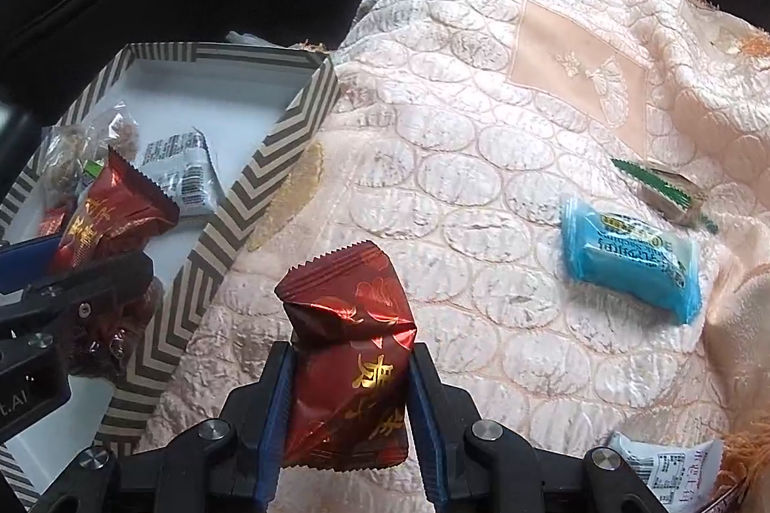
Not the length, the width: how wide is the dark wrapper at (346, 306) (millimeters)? 32 millimeters
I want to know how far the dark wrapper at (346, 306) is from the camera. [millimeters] 115 millimeters
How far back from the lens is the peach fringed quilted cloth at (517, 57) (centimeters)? 25.7 centimeters
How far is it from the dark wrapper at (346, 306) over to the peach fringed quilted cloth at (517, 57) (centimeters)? 25.3 centimeters
